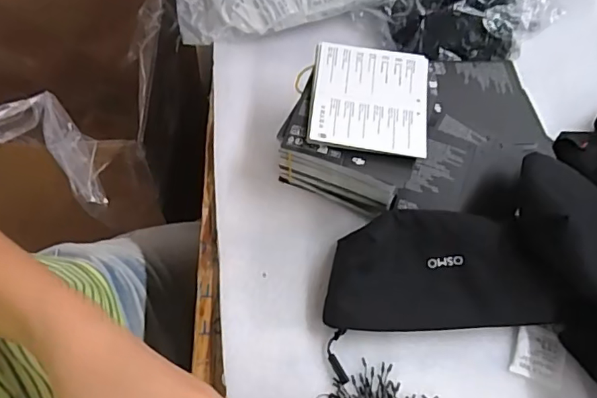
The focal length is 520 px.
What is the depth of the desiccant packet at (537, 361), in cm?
40.7
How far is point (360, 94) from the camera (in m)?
0.412
